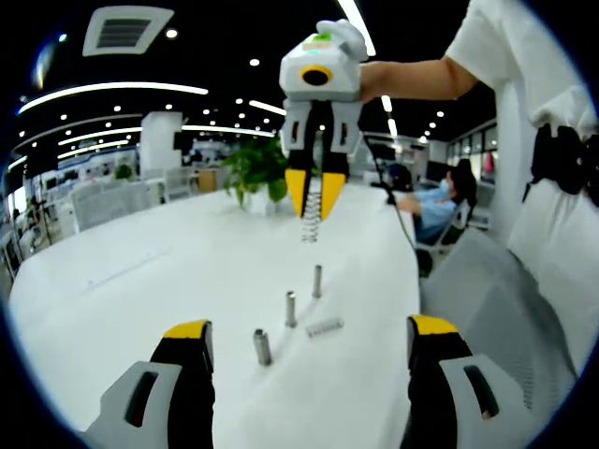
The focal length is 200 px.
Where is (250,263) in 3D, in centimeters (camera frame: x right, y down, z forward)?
(-12.2, 7.5, 41.6)

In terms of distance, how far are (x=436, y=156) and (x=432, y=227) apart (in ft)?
18.767

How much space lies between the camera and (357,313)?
284 millimetres

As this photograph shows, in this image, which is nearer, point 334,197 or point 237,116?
point 334,197

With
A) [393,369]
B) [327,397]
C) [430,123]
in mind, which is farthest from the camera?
[430,123]

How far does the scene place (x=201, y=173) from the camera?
387.9 centimetres

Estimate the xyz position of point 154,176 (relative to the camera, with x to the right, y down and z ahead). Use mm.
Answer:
(-2942, -1015, 2935)

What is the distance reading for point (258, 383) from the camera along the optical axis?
16.5 cm

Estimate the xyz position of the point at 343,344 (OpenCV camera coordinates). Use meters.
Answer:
(0.048, 0.153, 0.227)

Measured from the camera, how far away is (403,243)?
55.1 centimetres

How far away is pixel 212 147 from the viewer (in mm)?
5291

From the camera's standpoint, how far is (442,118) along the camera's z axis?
399.5 centimetres

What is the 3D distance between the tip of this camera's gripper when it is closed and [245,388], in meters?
0.140

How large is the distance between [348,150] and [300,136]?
52 millimetres

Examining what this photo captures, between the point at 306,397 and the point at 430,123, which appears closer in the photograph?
the point at 306,397

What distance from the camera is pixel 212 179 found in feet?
12.951

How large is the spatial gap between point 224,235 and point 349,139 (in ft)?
1.567

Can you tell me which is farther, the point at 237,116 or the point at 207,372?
the point at 237,116

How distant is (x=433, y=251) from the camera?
101.4 centimetres

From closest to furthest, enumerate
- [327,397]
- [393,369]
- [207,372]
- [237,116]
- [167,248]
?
[207,372]
[327,397]
[393,369]
[167,248]
[237,116]

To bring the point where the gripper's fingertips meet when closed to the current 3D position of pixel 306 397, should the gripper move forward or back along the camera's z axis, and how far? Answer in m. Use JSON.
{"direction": "forward", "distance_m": 0.038}

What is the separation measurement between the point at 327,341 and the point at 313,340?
19 mm

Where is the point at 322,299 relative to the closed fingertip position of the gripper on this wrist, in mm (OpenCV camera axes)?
(23, 61, 203)

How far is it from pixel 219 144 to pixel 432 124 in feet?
21.766

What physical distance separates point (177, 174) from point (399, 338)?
3290 millimetres

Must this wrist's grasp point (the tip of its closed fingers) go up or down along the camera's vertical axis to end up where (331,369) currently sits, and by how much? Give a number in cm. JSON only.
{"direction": "down", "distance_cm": 10.7}

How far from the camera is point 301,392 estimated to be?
159 mm
